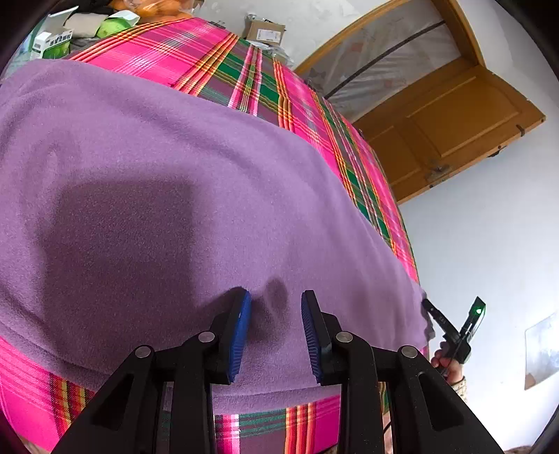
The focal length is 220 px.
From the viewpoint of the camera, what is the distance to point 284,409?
0.11 metres

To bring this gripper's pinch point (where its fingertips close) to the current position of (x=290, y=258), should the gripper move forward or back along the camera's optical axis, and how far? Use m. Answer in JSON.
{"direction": "forward", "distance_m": 0.031}

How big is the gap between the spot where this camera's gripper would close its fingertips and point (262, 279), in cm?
1.6

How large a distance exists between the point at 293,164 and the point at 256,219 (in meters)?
0.07

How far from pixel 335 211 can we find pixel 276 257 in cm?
9.2

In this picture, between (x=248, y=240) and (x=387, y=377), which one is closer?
(x=387, y=377)

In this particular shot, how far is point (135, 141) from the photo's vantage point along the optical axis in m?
0.10

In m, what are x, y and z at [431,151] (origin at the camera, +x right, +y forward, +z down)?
(0.979, 1.033, -0.564)

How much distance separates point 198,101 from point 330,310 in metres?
0.21

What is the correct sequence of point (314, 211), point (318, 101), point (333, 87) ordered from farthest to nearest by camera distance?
point (333, 87) > point (318, 101) > point (314, 211)

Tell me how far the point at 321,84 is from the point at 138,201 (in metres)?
1.89

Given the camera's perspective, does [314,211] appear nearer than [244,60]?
Yes

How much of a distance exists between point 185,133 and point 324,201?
0.14 metres

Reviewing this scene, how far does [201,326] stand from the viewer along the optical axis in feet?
0.33

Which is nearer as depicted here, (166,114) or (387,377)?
(387,377)

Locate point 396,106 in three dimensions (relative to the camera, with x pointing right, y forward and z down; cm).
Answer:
(100.5, 136.8, -113.8)

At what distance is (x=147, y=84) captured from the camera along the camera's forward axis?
11.0 centimetres

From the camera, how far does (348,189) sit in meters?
0.32

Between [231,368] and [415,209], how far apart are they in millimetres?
1627

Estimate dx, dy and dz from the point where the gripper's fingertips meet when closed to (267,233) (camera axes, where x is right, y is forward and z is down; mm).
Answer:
(-7, 22, -39)

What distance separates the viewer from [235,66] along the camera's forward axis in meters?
0.26

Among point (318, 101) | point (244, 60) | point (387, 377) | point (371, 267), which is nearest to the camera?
point (387, 377)

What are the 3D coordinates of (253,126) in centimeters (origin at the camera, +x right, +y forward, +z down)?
(-2.2, 17.1, -10.1)

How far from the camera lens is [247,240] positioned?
14.0 cm

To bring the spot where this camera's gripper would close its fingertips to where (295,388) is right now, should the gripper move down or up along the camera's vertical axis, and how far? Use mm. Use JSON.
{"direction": "down", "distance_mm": 66}

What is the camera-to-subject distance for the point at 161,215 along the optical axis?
0.346ft

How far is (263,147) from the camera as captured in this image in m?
0.17
